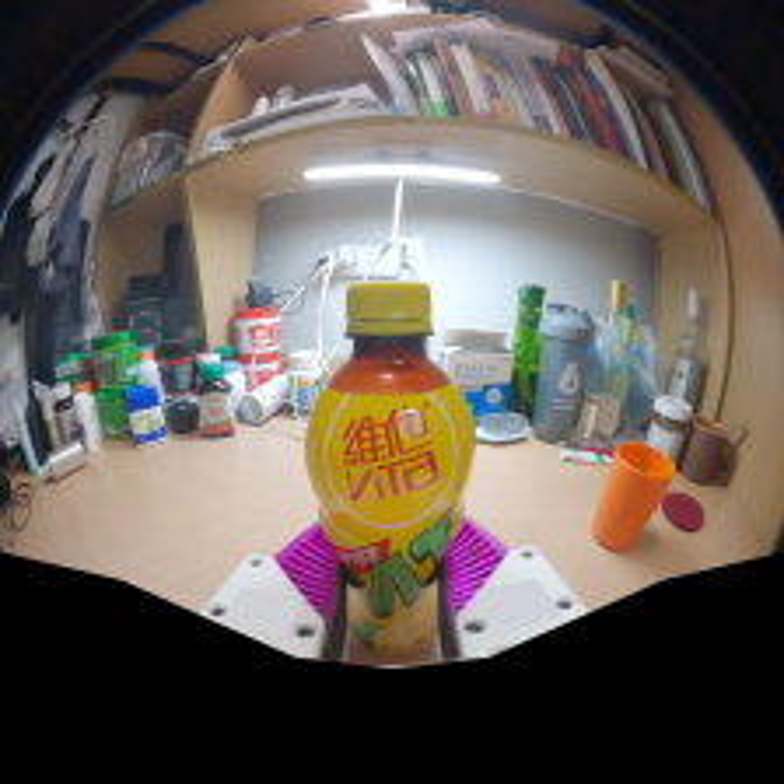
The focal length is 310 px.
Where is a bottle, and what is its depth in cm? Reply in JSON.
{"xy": [390, 435], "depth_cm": 7.7}
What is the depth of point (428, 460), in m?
0.08
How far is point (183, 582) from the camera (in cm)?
16.1
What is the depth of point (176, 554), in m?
0.19
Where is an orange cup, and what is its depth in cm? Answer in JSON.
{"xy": [638, 488], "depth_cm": 18.9}
